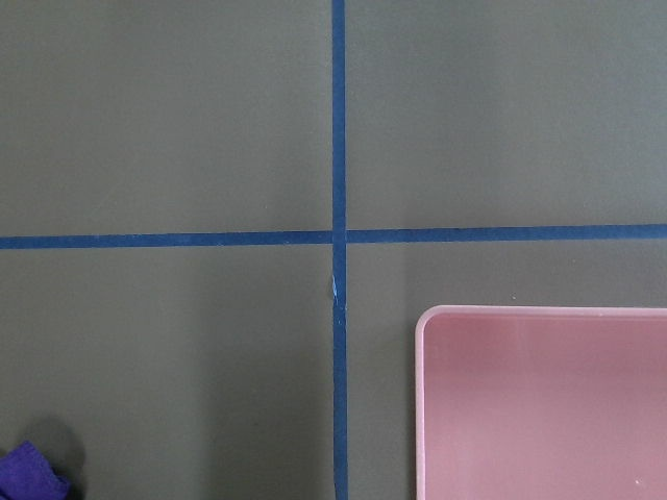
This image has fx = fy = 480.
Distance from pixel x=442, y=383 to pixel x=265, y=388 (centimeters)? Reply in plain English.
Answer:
They're about 13.1 cm apart.
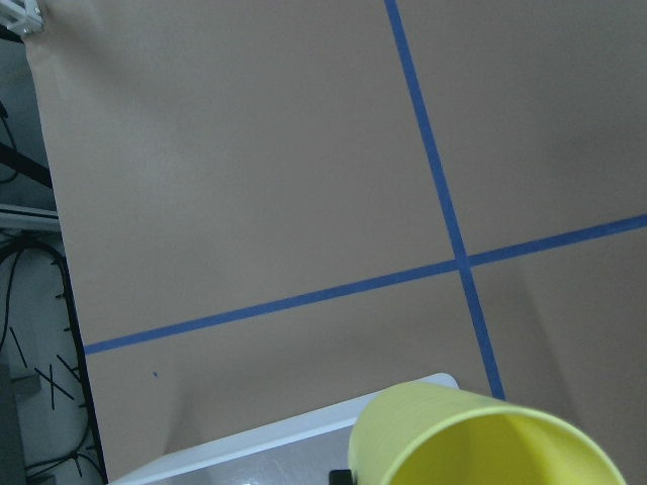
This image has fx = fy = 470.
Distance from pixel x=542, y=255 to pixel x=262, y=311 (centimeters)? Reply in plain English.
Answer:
They're about 25.3 cm apart.
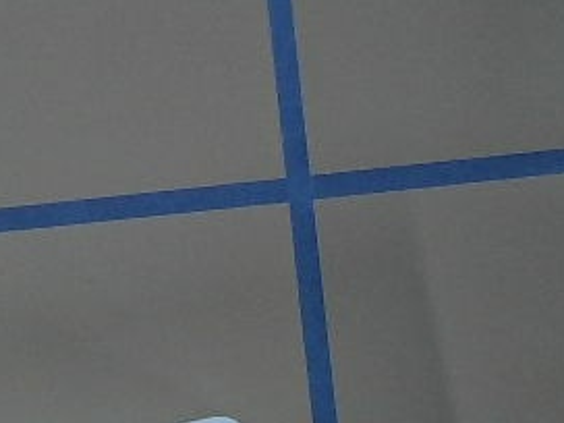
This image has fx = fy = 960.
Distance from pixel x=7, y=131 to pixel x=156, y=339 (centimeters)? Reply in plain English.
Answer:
They're about 10.4 cm apart.
